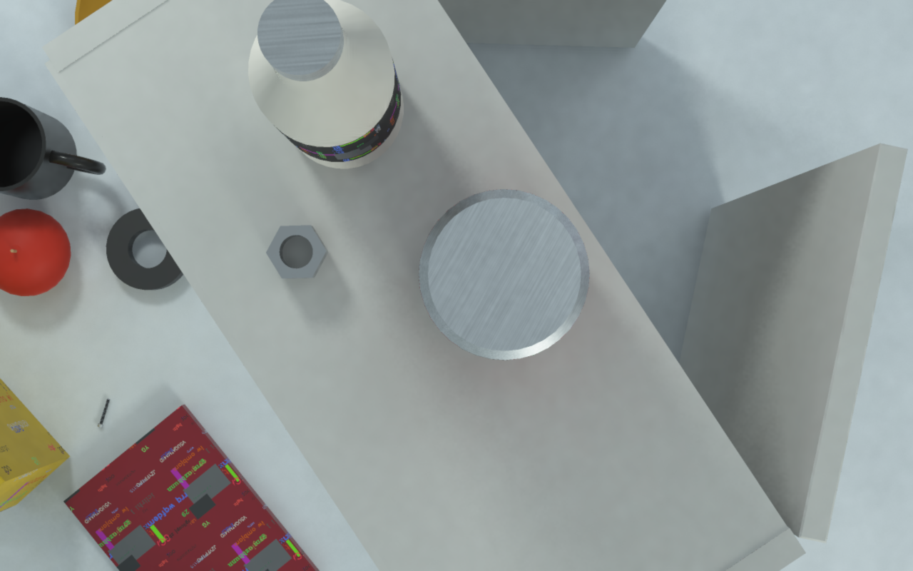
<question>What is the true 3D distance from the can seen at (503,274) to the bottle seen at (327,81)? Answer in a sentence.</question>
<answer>They're about 5.3 inches apart.</answer>
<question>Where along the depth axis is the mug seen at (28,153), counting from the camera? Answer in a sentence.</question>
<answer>I'd say 55.2 inches.</answer>
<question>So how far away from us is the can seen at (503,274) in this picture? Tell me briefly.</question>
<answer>About 28.6 inches from the camera.</answer>
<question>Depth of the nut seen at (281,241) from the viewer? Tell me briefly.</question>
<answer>Approximately 32.4 inches.</answer>
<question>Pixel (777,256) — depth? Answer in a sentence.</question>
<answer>The depth is 41.4 inches.</answer>
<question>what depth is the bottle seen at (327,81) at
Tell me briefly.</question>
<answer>25.1 inches.</answer>
